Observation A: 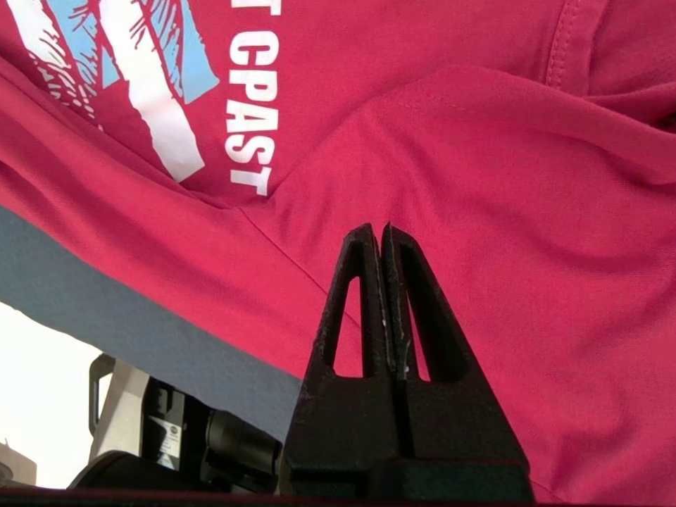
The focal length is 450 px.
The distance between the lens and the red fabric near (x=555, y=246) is 0.174 m.
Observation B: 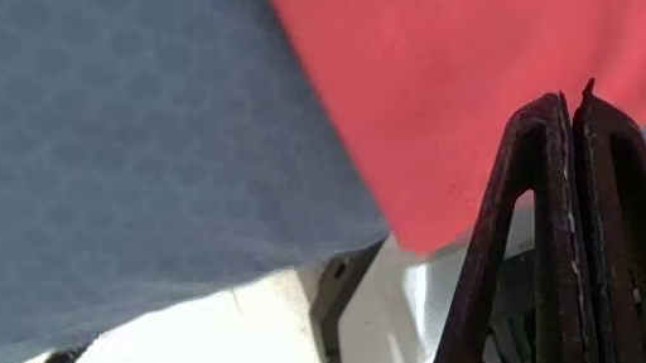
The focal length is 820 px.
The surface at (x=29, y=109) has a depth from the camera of 0.164 m.
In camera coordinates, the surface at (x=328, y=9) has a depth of 0.159 m.
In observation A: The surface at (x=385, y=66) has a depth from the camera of 0.187 m.
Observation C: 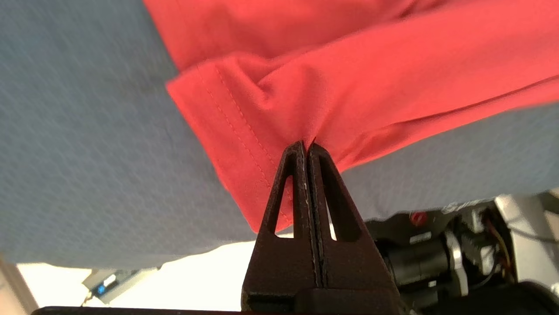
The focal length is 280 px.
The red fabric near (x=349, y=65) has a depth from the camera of 0.126 m.
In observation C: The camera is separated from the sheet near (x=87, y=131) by 0.143 m.
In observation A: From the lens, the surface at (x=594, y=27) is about 0.158 m away.
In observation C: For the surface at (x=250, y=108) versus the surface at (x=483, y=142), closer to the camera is the surface at (x=250, y=108).
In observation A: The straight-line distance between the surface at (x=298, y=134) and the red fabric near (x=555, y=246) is 0.119 m.
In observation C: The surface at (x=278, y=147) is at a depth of 0.144 m.
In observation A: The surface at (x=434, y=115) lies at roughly 0.178 m from the camera.
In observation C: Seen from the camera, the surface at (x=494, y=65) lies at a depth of 0.132 m.
